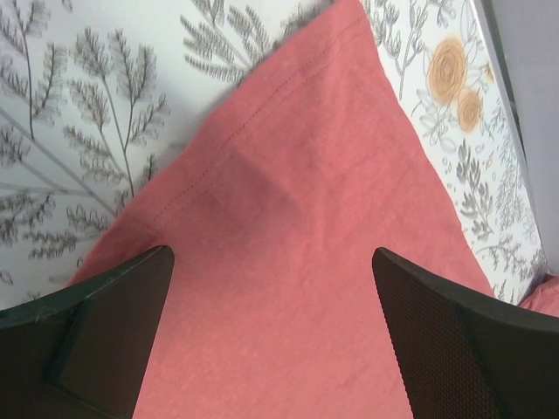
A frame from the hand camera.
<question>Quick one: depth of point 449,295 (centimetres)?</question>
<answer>9.0</answer>
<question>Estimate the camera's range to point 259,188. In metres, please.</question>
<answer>0.162</answer>
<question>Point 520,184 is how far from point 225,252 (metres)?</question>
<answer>0.296</answer>
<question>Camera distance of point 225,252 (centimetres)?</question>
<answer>16.2</answer>
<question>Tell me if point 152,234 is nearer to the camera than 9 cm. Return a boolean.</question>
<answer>False</answer>
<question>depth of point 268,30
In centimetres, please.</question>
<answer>15.2</answer>
